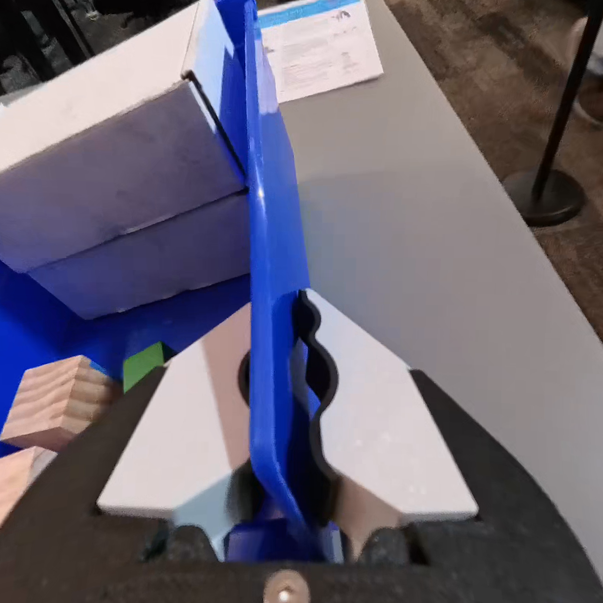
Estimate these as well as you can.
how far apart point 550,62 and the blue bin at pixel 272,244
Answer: 207.3 centimeters.
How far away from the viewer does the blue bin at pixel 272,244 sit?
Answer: 12.3 centimeters.
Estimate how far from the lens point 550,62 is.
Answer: 167.7 centimeters.
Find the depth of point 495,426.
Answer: 18.0 centimeters.
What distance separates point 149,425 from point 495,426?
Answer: 16.3 centimeters.
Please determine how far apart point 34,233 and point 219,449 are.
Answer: 20.4 centimeters.
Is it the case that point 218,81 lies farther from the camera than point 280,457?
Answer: Yes.
